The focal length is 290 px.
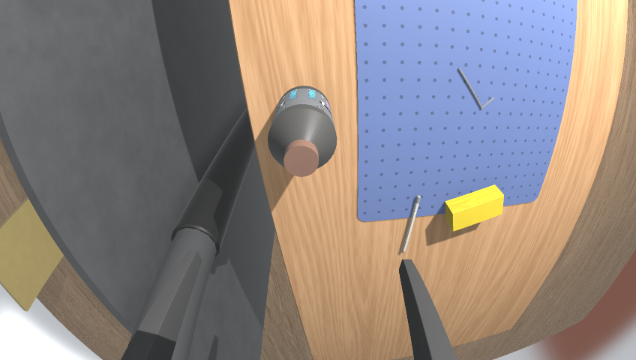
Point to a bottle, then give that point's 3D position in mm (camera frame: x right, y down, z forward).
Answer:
(302, 131), at (-14, -43, 253)

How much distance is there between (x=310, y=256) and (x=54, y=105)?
1.496 feet

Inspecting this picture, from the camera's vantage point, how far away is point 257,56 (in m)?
0.323

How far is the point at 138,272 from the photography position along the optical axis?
0.347m

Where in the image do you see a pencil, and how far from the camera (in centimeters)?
(411, 223), 45.9 centimeters

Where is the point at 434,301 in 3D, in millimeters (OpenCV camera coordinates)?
(280, 291, 607)

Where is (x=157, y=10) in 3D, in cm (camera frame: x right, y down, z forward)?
(-30.8, -32.6, 42.4)

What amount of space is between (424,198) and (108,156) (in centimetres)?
47.6

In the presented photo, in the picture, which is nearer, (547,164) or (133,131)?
(133,131)

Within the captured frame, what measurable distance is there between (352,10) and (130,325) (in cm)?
50.2

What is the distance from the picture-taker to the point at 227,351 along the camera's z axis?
60.2cm

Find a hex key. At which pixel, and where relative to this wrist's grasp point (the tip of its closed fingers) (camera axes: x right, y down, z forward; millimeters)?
(473, 91), offset (227, -166, 201)

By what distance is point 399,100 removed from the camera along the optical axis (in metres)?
0.356

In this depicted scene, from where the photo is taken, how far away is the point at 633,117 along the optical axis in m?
1.289

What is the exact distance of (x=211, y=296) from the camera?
0.587m

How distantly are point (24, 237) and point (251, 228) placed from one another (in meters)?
1.512

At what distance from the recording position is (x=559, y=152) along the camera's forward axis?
402mm

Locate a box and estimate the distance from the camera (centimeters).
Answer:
[474,208], 41.3 centimeters

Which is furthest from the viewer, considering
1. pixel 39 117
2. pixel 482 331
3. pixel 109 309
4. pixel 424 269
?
pixel 482 331

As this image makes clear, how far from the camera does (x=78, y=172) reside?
253mm
